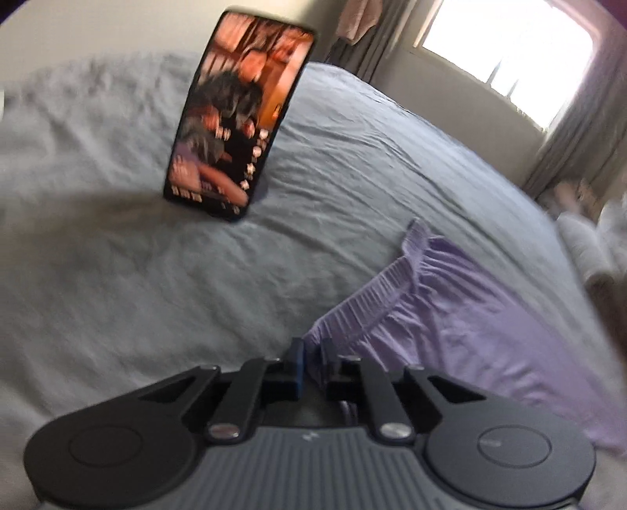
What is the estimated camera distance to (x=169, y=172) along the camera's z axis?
0.660 feet

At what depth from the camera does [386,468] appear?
0.161ft

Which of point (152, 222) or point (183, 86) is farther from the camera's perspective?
point (183, 86)

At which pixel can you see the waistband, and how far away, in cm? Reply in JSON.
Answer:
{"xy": [361, 310], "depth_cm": 18.5}

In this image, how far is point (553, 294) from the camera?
410mm

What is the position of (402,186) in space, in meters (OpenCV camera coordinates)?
(0.136, -0.133, 0.401)

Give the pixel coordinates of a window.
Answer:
(505, 47)

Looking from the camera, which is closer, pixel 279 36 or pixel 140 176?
pixel 279 36

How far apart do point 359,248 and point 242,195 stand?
104mm

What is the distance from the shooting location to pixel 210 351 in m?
0.139

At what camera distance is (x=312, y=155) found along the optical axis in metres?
0.349

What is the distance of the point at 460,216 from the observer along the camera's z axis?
0.421 metres

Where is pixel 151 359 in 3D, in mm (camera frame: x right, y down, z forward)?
(-76, 39, 122)

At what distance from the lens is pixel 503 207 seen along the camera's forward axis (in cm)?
64.9

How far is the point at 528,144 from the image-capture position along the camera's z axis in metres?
1.656

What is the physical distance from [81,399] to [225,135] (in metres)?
0.190

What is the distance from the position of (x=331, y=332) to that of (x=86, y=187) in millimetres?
208

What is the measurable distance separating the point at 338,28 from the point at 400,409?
7.875ft

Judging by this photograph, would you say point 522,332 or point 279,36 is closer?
point 279,36
